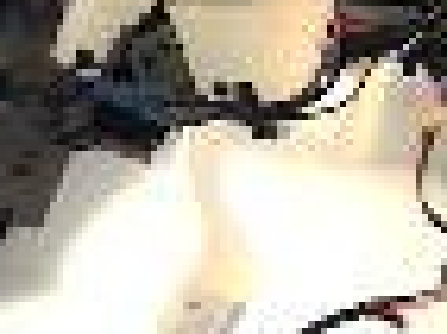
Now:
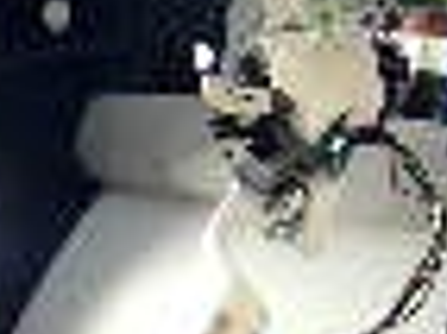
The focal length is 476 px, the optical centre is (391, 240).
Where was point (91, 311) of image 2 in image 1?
[80, 231]
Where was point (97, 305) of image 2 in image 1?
[86, 225]
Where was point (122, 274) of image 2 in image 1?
[114, 194]
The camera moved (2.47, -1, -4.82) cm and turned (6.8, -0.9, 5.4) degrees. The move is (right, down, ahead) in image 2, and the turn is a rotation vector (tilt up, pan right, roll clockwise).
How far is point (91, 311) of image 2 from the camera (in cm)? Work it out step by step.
Same point in image 1: (80, 231)
Lens distortion: too large to triangulate
Depth by eye ≈ 227.7 cm
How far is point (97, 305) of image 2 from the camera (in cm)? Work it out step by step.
Same point in image 1: (86, 225)
Lens distortion: too large to triangulate
Depth by eye ≈ 230.8 cm
